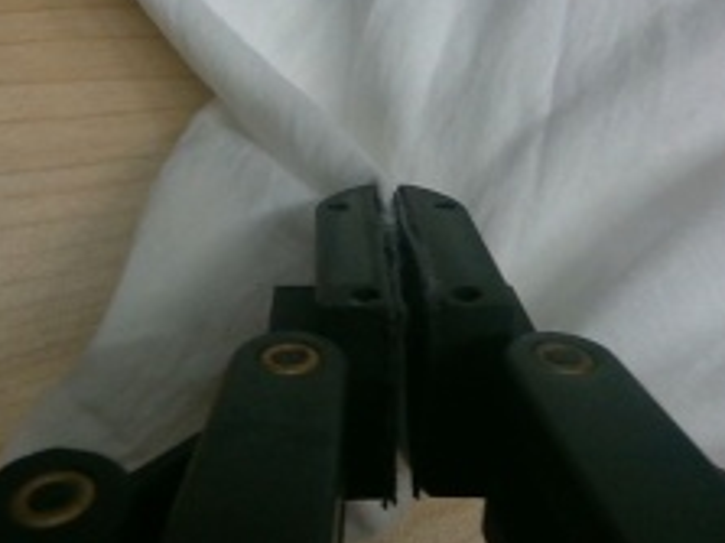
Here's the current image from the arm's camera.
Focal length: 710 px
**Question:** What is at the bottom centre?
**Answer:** It is a black robotic gripper with its two jaws close together.

**Question:** Tell me how far into the scene the surface at <655, 27> sits, measured from the camera. Roughly is fine.
**Answer:** 7 in

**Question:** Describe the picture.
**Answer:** A black two-jawed gripper is at a rumpled white cloth lying on a light wood-grain surface.

**Question:** camera to the surface at <612, 30> distance pls
Roughly is fine.
**Answer:** 7 in

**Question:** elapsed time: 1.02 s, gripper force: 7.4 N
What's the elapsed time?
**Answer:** The elapsed time is 1.02 s.

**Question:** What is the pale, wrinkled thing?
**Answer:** A white cloth.

**Question:** Which is nearer to us in this shot, the surface at <703, 138> or the surface at <398, 118>?
**Answer:** The surface at <398, 118>

**Question:** I'm checking: the cloth at <635, 63> further than 3.4 in from the camera? (Y/N)
**Answer:** Y

